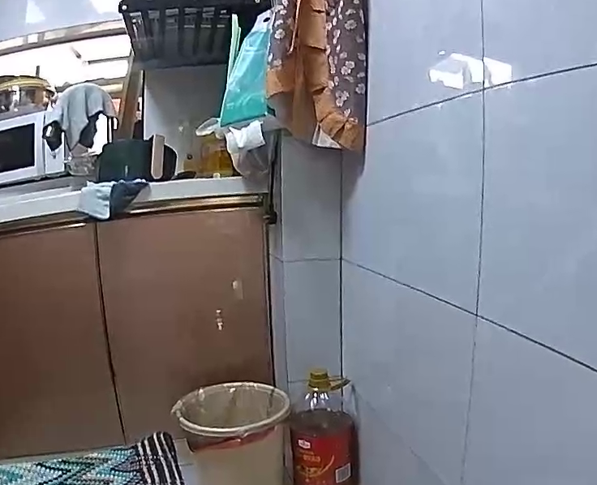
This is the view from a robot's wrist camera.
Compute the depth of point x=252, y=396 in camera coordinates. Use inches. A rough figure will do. 48 in.
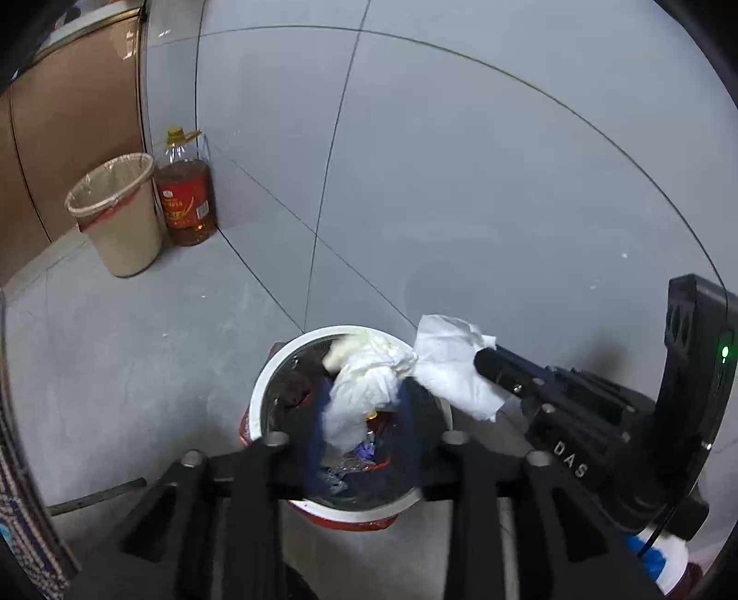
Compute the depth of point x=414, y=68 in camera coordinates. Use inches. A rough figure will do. 7 in.
